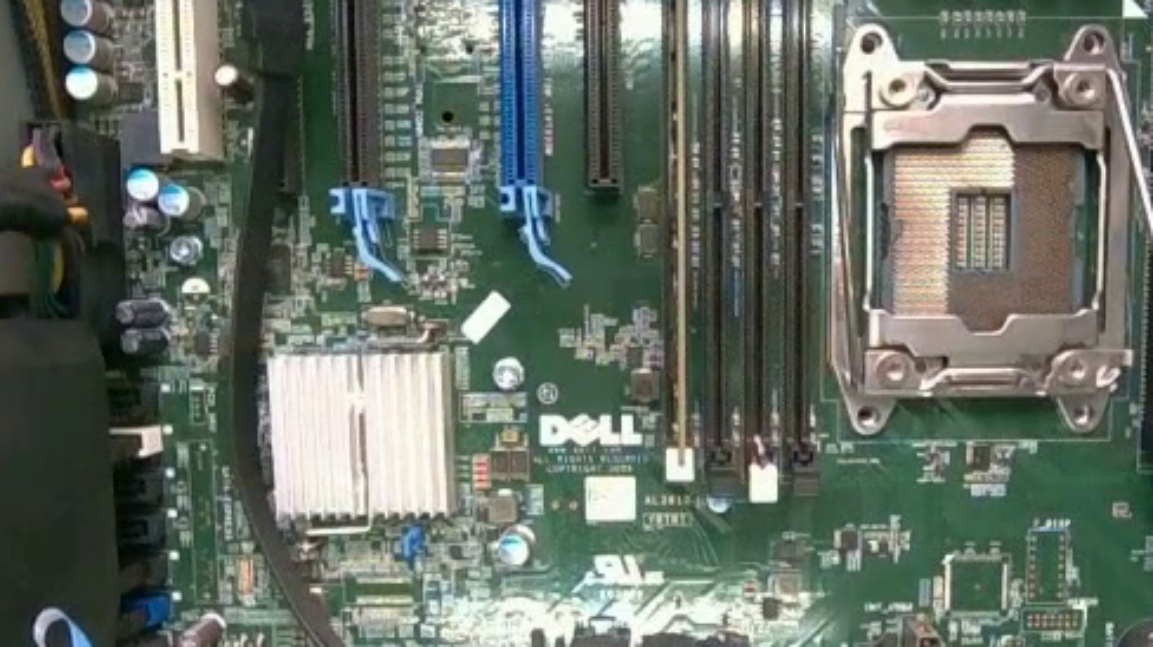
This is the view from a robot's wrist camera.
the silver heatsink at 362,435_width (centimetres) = 4.6
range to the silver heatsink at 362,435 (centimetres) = 23.5
